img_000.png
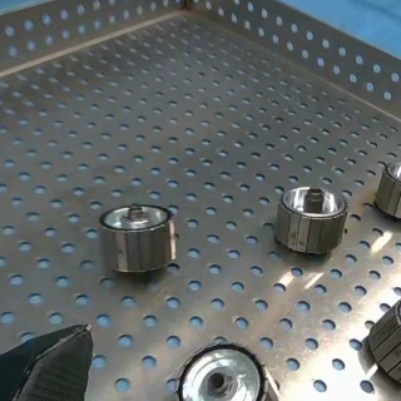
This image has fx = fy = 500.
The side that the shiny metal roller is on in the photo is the left.
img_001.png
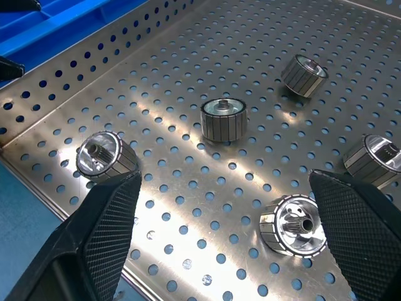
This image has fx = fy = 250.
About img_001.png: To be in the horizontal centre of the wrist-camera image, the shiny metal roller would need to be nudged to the left.
